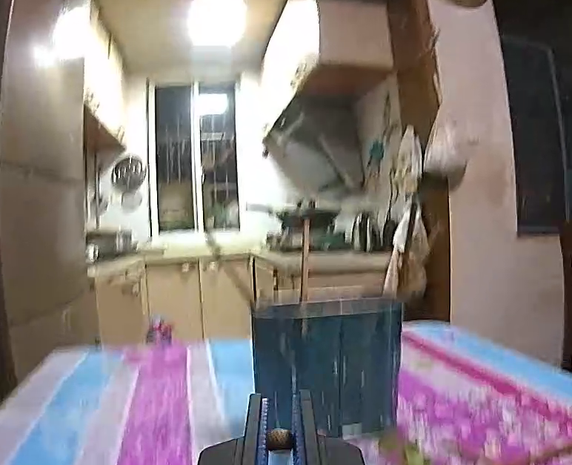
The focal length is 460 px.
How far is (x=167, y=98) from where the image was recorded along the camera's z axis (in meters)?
3.737

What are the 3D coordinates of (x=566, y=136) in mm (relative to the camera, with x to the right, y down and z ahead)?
(1400, -518, 1952)

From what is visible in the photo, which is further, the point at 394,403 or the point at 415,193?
the point at 415,193

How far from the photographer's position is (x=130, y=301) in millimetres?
2007

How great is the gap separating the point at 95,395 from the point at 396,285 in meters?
1.443

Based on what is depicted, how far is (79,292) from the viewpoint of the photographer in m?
1.247

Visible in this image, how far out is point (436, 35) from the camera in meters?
1.694

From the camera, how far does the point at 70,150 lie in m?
1.226

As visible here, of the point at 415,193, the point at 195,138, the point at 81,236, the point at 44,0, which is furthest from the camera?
the point at 195,138

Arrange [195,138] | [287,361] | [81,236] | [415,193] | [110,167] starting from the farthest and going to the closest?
[195,138] > [110,167] > [415,193] > [81,236] > [287,361]

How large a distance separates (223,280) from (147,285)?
560mm

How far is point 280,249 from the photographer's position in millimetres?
2507

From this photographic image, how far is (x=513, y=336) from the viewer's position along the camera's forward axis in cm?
176.6

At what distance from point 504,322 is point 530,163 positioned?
2.376 ft

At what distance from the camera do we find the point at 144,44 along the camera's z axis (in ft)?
10.017

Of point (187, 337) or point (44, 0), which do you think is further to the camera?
point (187, 337)

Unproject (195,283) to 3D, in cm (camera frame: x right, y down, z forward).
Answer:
(-65.0, 36.4, 324.3)

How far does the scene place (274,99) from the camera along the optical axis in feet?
9.843

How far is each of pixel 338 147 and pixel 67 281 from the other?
5.817 feet

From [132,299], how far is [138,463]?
1771 mm

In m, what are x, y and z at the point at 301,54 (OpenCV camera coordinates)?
(0.082, -0.902, 2.189)

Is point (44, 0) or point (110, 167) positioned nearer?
point (44, 0)

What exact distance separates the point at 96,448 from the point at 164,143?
3595mm
